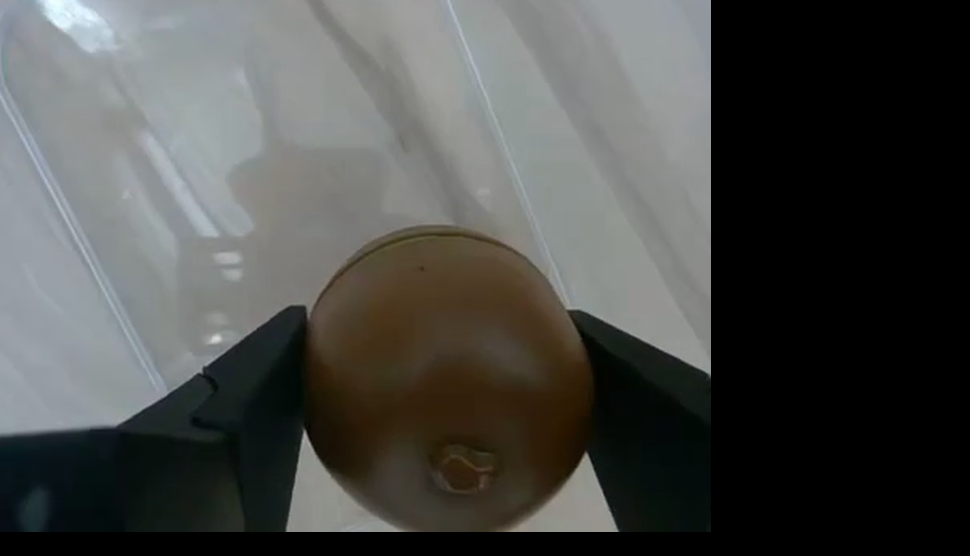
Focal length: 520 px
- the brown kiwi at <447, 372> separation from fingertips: 3.4 centimetres
